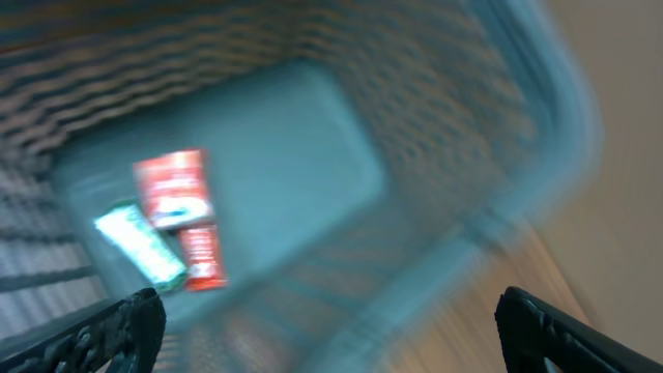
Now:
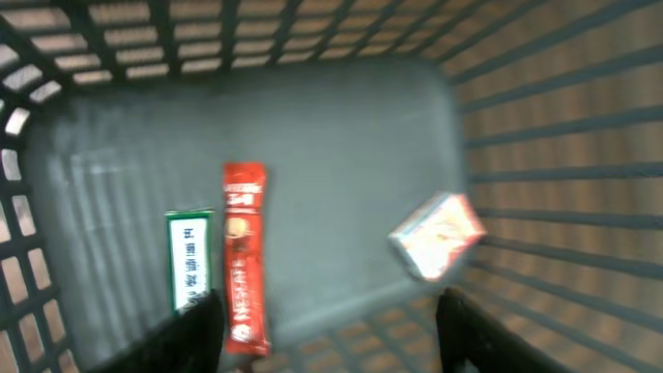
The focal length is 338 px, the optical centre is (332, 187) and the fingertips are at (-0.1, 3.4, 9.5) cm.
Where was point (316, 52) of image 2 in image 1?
[229, 72]
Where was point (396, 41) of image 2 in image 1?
[284, 51]
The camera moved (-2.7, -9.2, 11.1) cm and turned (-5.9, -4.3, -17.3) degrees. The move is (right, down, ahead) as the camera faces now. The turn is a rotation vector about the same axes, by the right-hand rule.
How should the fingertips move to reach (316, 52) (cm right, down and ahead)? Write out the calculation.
In image 1: (229, 72)
Lens distortion: small
Without the rotation = (229, 72) rotated by (5.9, 4.3, 17.3) degrees = (297, 11)
Disparity in y = 11 − 52 = -41 px
Pixels from centre = 11 − 187 = -176 px
Depth = (focal length × move down − pixels from centre × move ahead) ÷ disparity = (338 × (-9.2) − (-176) × 11.1) ÷ (-41) = (-3109.6 − (-1953.6)) ÷ (-41) = -1156 ÷ (-41) = 28.2 cm
Right of the camera = (x − centre x) × depth ÷ focal length = (316 − 332) × 28.2 ÷ 338 = -1.3 cm
Down from the camera = (y − centre y) × depth ÷ focal length = (52 − 187) × 28.2 ÷ 338 = -11.3 cm
From the fingertips = (right, down, depth) − fingertips = (-1.3, -11.3, 28.2) − (-0.1, 3.4, 9.5) = (-1.2, -14.7, 18.7) cm
Would the fingertips close on that exact spot? no
